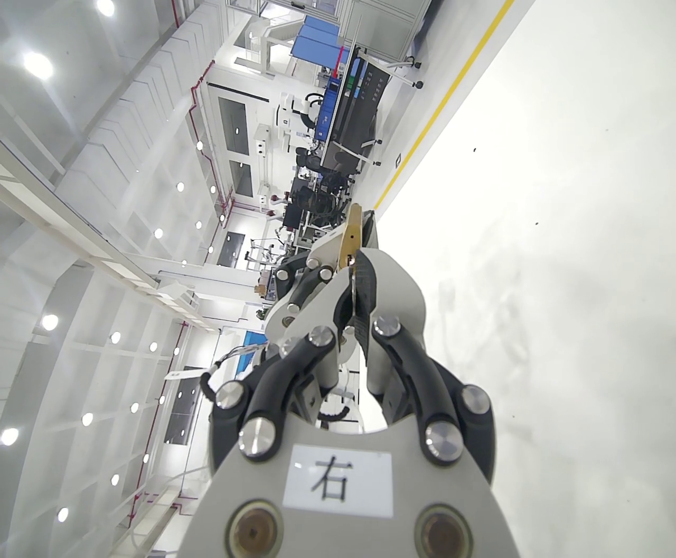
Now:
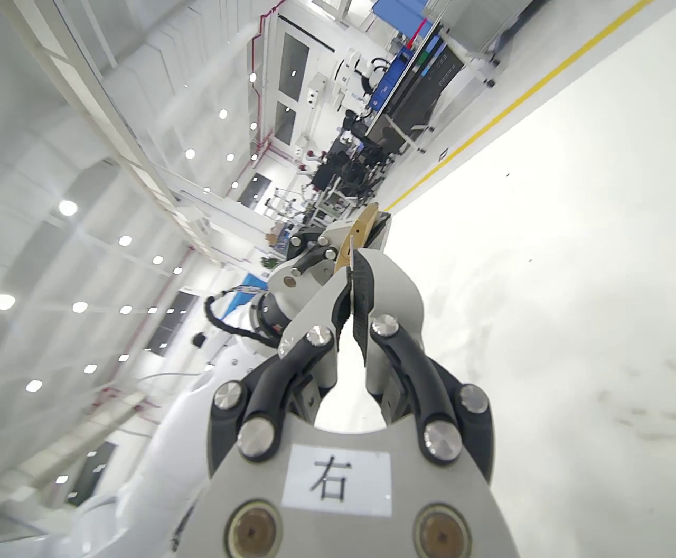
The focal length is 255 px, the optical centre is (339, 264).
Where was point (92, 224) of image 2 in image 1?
[79, 331]
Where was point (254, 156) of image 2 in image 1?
[222, 217]
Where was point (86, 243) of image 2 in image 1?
[77, 351]
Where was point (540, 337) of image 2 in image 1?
[580, 294]
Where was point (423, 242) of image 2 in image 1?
[410, 240]
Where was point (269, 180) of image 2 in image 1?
[243, 235]
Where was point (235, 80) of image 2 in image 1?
[184, 152]
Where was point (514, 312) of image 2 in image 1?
[538, 277]
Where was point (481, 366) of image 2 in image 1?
[526, 349]
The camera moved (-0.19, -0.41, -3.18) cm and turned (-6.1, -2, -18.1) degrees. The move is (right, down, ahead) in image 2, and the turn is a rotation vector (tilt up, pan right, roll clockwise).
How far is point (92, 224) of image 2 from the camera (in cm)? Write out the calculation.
In image 1: (79, 331)
Lens distortion: too large to triangulate
Estimated depth ≈ 315.4 cm
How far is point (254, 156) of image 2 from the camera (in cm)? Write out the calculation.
In image 1: (222, 217)
Lens distortion: small
Corrected for the turn = (222, 217) rotated by (6.1, 2, 18.1) degrees = (254, 156)
Parallax in x = 254 - 254 = 0 px, too small to triangulate
Estimated depth ≈ 604.1 cm
